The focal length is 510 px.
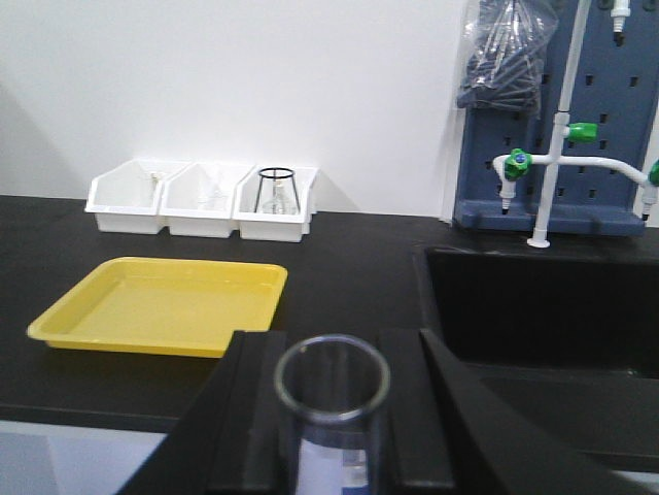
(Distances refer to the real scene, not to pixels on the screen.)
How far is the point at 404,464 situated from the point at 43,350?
2.531 feet

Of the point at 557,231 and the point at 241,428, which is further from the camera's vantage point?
the point at 557,231

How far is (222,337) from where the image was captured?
750 millimetres

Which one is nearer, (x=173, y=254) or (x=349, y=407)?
(x=349, y=407)

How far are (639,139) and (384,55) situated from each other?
0.59m

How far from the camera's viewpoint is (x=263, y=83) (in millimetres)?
1187

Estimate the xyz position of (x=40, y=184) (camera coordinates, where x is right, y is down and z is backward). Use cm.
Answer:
(-75.2, -12.4, -133.1)

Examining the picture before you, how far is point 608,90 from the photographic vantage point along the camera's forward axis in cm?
109.3

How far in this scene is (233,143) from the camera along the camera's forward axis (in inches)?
49.06

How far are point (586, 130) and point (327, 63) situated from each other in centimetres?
56.1

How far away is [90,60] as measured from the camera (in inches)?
47.43

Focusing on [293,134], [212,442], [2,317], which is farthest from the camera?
[293,134]

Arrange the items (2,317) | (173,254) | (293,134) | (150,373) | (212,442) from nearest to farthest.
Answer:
(212,442)
(150,373)
(2,317)
(173,254)
(293,134)

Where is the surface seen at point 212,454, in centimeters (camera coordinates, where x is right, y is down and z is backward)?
(-1.8, 3.5, -7.9)

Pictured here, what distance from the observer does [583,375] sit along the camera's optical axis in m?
1.09

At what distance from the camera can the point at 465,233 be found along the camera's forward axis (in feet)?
3.78

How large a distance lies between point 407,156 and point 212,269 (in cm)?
56.4

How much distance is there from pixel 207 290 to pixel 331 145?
1.672 ft

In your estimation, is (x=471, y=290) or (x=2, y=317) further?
(x=471, y=290)

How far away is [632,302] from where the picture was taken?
105.8 centimetres

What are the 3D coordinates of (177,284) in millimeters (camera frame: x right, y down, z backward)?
(-268, 93, -898)

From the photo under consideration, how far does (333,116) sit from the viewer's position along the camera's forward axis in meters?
1.20

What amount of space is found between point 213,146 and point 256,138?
112 mm
